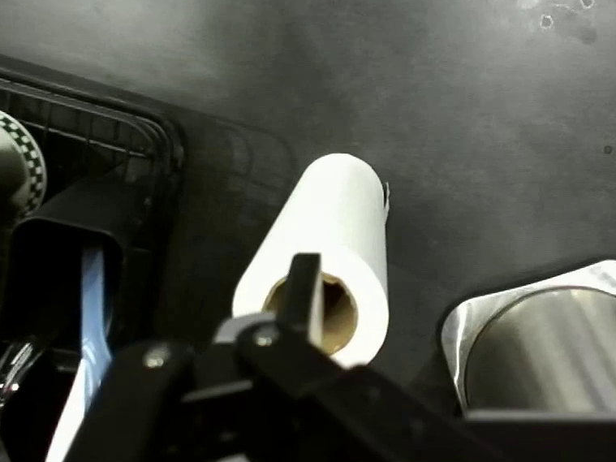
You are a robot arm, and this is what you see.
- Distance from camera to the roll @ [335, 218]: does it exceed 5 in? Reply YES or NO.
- YES
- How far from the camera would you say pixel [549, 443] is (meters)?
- ~0.086 m
